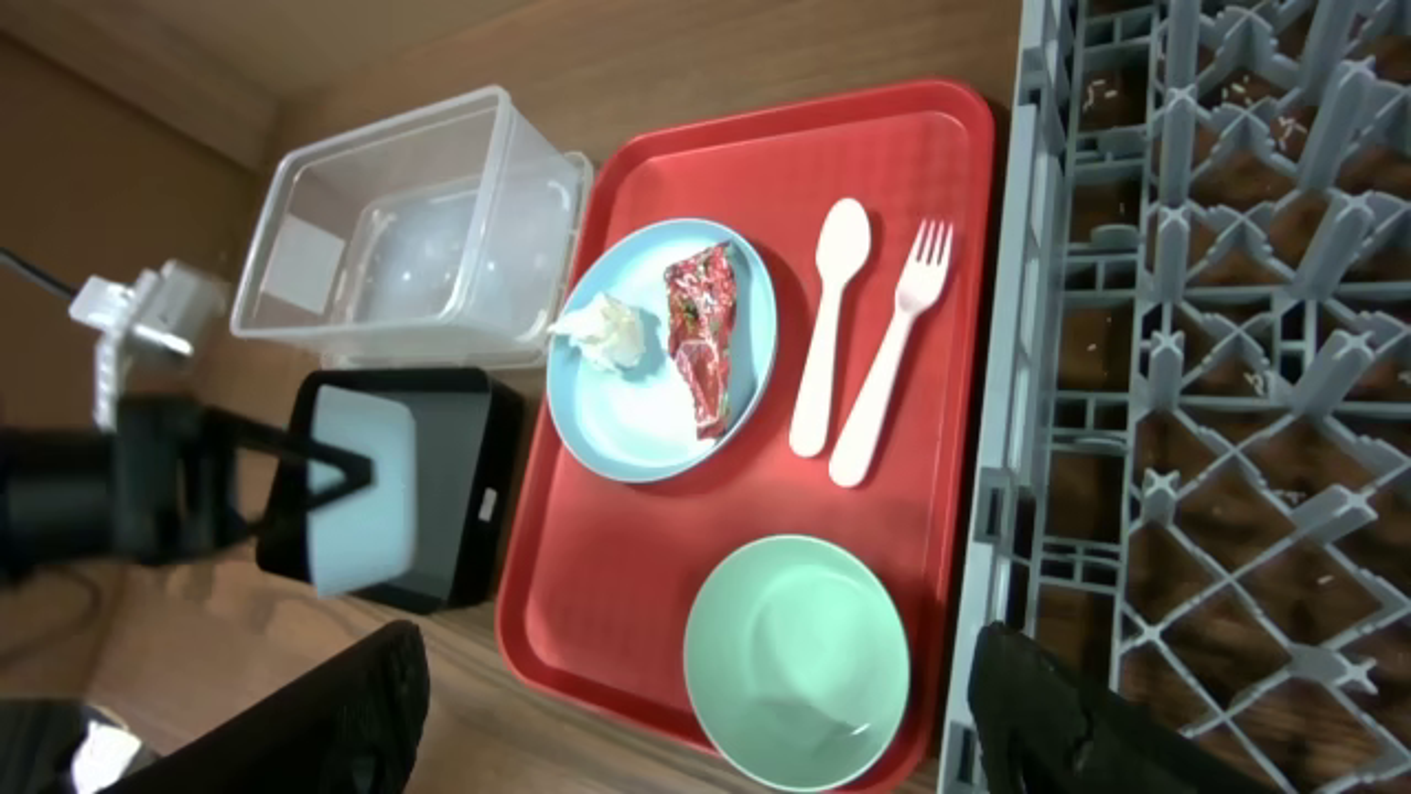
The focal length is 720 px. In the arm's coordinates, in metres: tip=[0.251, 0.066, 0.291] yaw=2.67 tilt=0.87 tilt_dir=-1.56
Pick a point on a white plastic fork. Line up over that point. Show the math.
White plastic fork: at (929, 263)
Spot straight below the gripper: (1001, 639)
Error right in the image ≈ -0.015 m
Error up in the image ≈ 0.202 m
Image right, in the arm's axes = (cos(yaw), sin(yaw)) = (cos(2.67), sin(2.67)) = (-0.891, 0.454)
Image up, in the arm's axes = (-sin(yaw), cos(yaw)) = (-0.454, -0.891)
Move = error right · image right + error up · image up = -0.015 · (-0.891, 0.454) + 0.202 · (-0.454, -0.891) = (-0.078, -0.187) m
Goal = tip + move = (0.251, 0.066) + (-0.078, -0.187) = (0.173, -0.121) m
Length of the move = √((-0.078)² + (-0.187)²) = 0.203 m
Lined up to begin with (within 0.02 m)? 0.203 ≥ 0.02, so no
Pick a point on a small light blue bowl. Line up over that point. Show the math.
Small light blue bowl: at (625, 420)
Spot straight below the gripper: (1001, 639)
Error right in the image ≈ -0.229 m
Error up in the image ≈ 0.140 m
Image right, in the arm's axes = (cos(yaw), sin(yaw)) = (cos(2.67), sin(2.67)) = (-0.891, 0.454)
Image up, in the arm's axes = (-sin(yaw), cos(yaw)) = (-0.454, -0.891)
Move = error right · image right + error up · image up = -0.229 · (-0.891, 0.454) + 0.140 · (-0.454, -0.891) = (0.140, -0.229) m
Goal = tip + move = (0.251, 0.066) + (0.140, -0.229) = (0.391, -0.163) m
Length of the move = √(0.140² + (-0.229)²) = 0.268 m
Lined up to begin with (within 0.02 m)? 0.268 ≥ 0.02, so no
